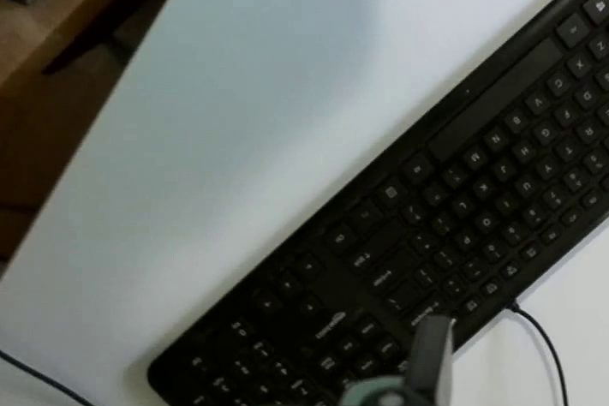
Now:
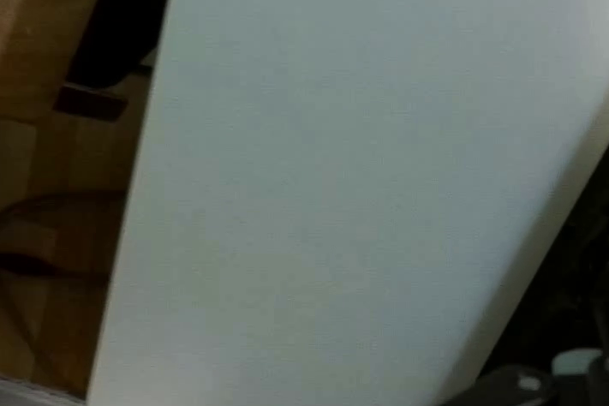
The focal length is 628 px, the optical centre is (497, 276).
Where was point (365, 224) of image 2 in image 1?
[187, 220]
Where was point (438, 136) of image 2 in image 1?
[233, 194]
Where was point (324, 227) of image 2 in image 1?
[167, 214]
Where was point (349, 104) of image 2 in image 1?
[195, 166]
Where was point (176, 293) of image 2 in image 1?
[82, 220]
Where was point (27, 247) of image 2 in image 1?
out of view
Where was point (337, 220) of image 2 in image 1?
[175, 214]
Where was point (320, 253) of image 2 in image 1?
[162, 225]
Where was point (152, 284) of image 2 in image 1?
[69, 212]
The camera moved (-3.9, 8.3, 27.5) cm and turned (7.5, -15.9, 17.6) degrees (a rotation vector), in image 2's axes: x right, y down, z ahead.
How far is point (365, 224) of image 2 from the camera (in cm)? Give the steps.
In image 1: (187, 220)
Lens distortion: small
Corrected for the turn = (187, 220) rotated by (-7.5, 15.9, -17.6) degrees = (389, 366)
Shift in y = 366 - 224 = 142 px
Pixels from centre = 366 - 276 = 90 px
Depth = (focal length * move down - pixels from centre * move ahead) / shift = (628 * 8.3 - 90 * 27.5) / 142 = (5212.4 - 2475) / 142 = 2737.4 / 142 = 19.3 cm
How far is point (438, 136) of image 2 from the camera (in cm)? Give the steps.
In image 1: (233, 194)
Lens distortion: small
Corrected for the turn = (233, 194) rotated by (-7.5, 15.9, -17.6) degrees = (420, 331)
Shift in y = 331 - 136 = 195 px
Pixels from centre = 331 - 276 = 55 px
Depth = (focal length * move down - pixels from centre * move ahead) / shift = (628 * 8.3 - 55 * 27.5) / 195 = (5212.4 - 1512.5) / 195 = 3699.9 / 195 = 19.0 cm
